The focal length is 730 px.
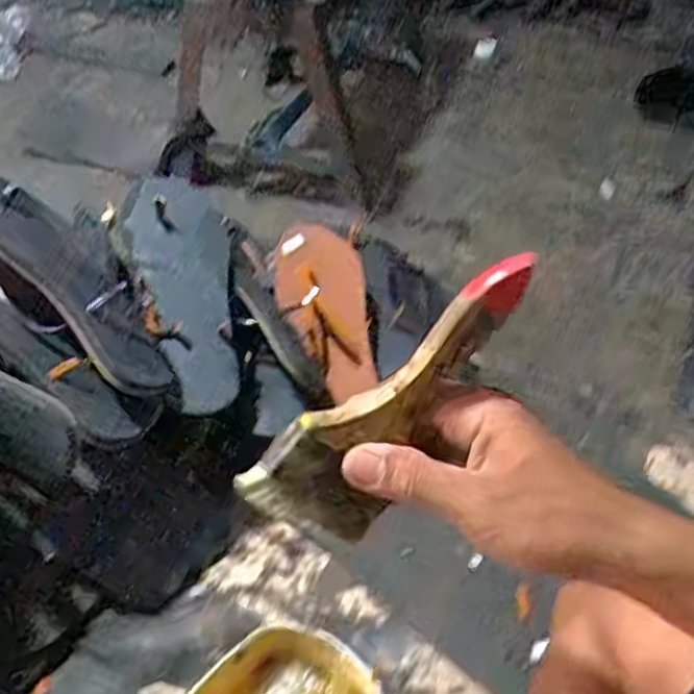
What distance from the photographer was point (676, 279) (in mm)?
866

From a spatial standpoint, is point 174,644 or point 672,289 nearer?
point 174,644

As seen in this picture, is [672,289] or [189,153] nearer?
[672,289]

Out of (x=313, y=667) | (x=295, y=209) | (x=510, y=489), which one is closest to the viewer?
(x=510, y=489)

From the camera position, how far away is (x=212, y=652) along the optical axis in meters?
0.592

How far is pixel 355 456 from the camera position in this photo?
13.23 inches

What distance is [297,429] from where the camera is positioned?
1.100 ft

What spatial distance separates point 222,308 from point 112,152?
0.566m

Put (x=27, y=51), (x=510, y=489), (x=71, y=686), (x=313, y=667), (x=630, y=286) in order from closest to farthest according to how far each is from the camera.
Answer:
(x=510, y=489) < (x=313, y=667) < (x=71, y=686) < (x=630, y=286) < (x=27, y=51)

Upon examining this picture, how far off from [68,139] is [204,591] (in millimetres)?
805

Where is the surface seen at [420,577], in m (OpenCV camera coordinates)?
(0.063, 0.197, 0.624)

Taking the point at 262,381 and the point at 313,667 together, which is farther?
the point at 262,381

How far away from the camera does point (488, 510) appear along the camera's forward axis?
32.5cm

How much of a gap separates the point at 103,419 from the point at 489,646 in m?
0.372

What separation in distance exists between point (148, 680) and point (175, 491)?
0.153 metres

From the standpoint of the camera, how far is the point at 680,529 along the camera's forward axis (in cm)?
33.0

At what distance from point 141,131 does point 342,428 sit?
0.905 meters

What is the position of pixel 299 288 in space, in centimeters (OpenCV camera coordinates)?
(-4.6, -5.7, 70.9)

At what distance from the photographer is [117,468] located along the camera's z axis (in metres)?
0.615

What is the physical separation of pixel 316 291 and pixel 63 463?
266 mm

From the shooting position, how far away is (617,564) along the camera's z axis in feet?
1.092

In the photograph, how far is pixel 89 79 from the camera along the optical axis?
122.3 cm

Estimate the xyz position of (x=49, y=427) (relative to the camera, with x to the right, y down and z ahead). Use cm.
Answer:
(-23.9, 6.5, 58.9)
